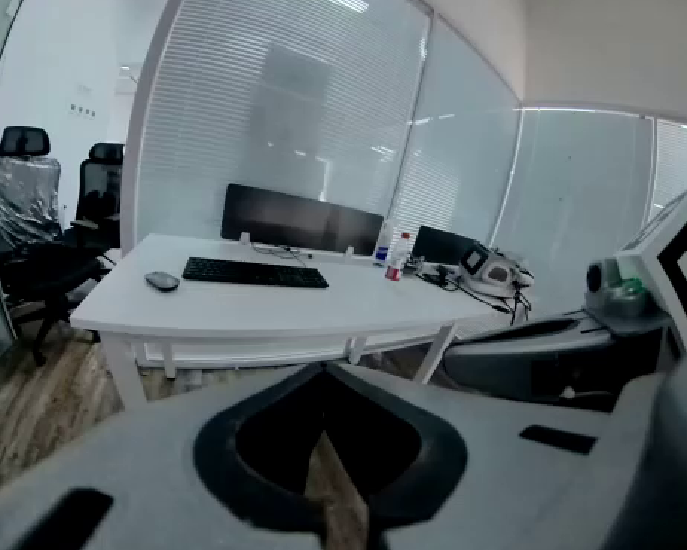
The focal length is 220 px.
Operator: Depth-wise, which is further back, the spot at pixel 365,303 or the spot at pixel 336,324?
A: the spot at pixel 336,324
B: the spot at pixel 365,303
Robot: B: the spot at pixel 365,303
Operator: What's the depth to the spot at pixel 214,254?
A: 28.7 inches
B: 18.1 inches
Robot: A: 28.7 inches
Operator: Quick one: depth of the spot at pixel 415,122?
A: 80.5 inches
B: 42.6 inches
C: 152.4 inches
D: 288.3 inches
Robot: B: 42.6 inches
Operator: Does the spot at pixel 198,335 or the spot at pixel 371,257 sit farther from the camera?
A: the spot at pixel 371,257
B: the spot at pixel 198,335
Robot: A: the spot at pixel 371,257
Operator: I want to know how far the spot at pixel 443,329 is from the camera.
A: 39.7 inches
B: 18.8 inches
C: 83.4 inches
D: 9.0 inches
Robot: A: 39.7 inches
